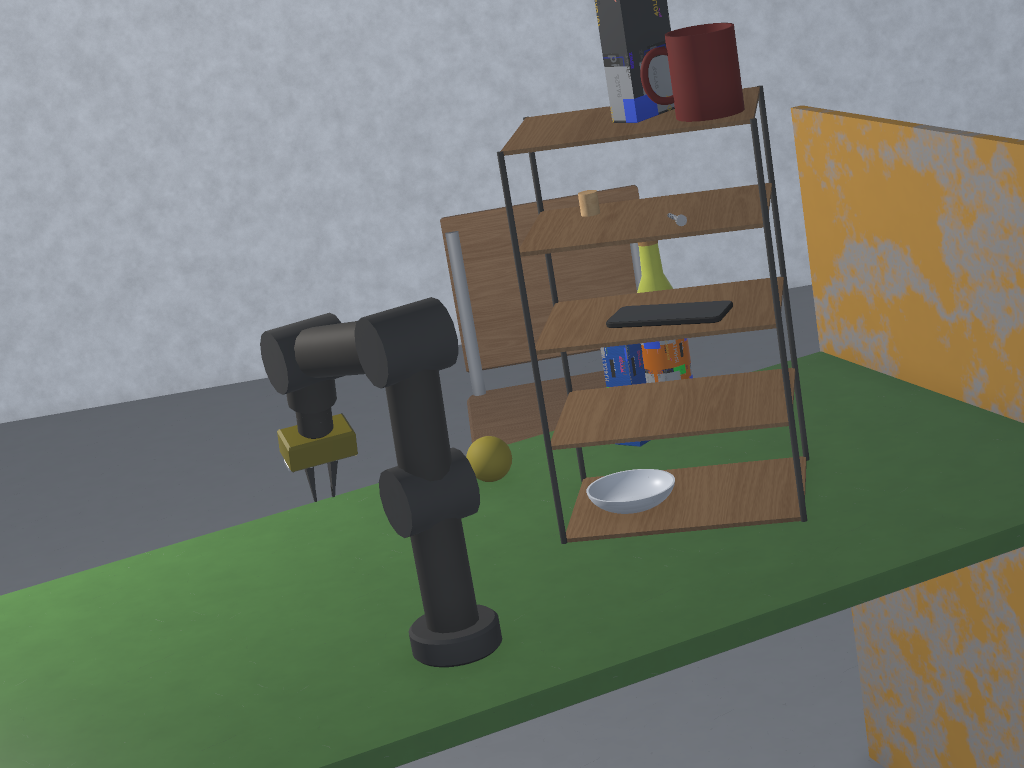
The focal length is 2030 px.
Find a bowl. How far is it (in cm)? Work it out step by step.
Pixel: (631, 490)
Endpoints: (589, 498), (673, 484)
Size in pixels = √((673 - 589)² + (498 - 484)²) = 85 px
Actual size ≈ 11.5 cm
Depth = focal length · actual size / size in pixels = 2030 · 11.5 / 85 = 274.6 cm
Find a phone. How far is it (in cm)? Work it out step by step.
Pixel: (670, 314)
Endpoints: (610, 317), (728, 311)
Size in pixels = √((728 - 610)² + (317 - 311)²) = 118 px
Actual size ≈ 15.9 cm
Depth = focal length · actual size / size in pixels = 2030 · 15.9 / 118 = 273.5 cm
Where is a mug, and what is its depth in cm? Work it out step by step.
Pixel: (700, 72)
Endpoints: (641, 80), (739, 68)
Size in pixels = √((739 - 641)² + (80 - 68)²) = 99 px
Actual size ≈ 12.3 cm
Depth = focal length · actual size / size in pixels = 2030 · 12.3 / 99 = 252.2 cm
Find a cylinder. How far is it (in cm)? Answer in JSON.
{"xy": [589, 203], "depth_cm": 269.0}
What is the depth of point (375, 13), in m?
6.167
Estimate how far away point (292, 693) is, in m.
2.365
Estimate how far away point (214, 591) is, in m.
2.714
